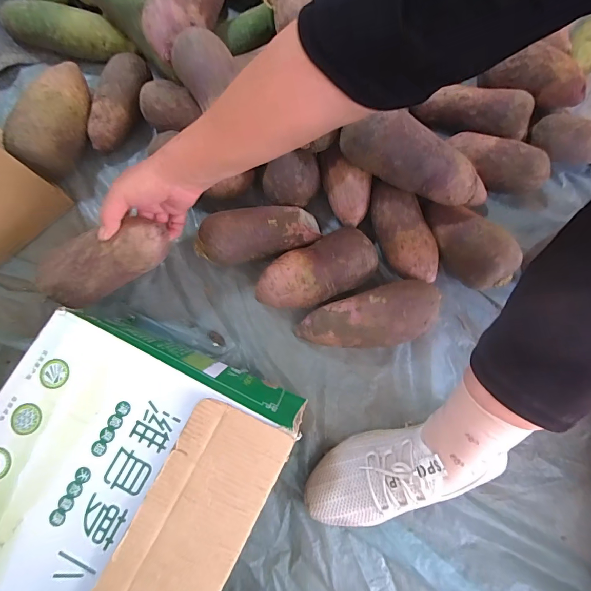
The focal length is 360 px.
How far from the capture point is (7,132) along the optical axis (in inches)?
17.46

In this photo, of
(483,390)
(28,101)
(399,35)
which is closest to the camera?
(399,35)

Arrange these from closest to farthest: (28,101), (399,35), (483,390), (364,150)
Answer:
(399,35)
(483,390)
(364,150)
(28,101)

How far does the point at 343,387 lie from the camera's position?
1.531 feet

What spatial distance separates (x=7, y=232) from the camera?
1.533 ft

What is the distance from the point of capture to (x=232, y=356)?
1.555 feet

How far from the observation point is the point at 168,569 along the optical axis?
288 millimetres

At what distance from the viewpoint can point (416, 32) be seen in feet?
0.622

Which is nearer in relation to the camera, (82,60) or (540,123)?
(540,123)

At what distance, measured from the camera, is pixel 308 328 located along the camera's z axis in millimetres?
442

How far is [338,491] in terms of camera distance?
0.399 meters

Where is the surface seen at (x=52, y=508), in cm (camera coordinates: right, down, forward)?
(-20.8, 18.2, 31.0)

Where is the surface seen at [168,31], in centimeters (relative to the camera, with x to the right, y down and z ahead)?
(-15.4, -32.1, 43.7)

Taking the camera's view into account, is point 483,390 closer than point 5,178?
Yes

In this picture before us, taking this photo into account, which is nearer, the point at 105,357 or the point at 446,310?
the point at 105,357

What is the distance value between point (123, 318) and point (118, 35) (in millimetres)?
404

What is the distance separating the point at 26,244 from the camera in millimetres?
500

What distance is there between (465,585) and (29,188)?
2.289ft

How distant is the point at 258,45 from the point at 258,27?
21mm

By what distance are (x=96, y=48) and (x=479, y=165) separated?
1.859 feet

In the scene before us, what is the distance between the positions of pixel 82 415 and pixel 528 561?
0.523 m

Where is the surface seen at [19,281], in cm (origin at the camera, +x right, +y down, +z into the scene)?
(-37.3, -1.8, 49.1)

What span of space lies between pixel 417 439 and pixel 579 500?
0.858 ft
